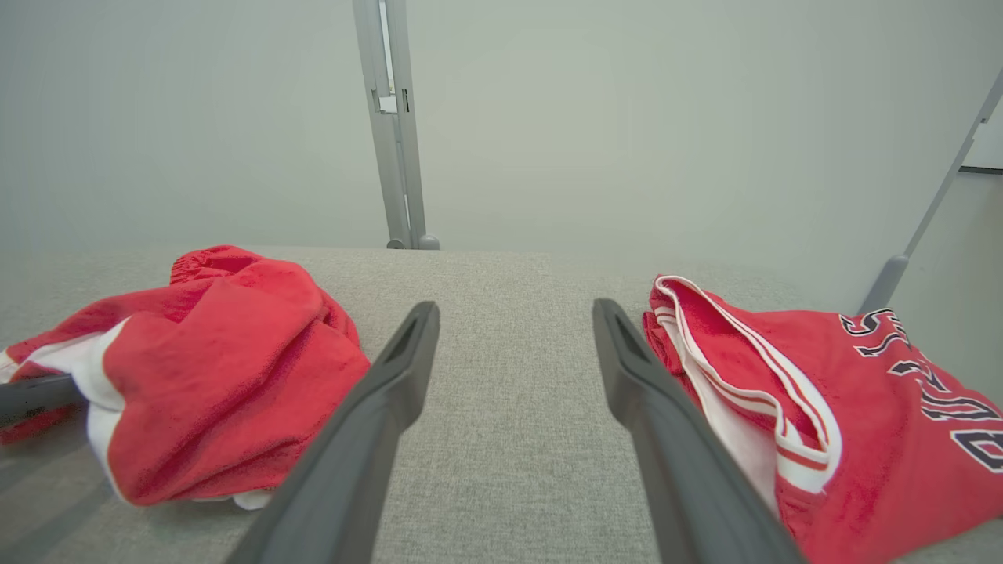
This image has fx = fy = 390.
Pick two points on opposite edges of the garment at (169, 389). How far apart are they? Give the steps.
Actual size ≈ 14.0 cm
Endpoints: (101, 462), (290, 262)
Apparent size = sqrt((290 - 101)^2 + (462 - 262)^2) = 275 px
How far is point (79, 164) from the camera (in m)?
0.711
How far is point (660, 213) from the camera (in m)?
0.723
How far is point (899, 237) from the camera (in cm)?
72.0
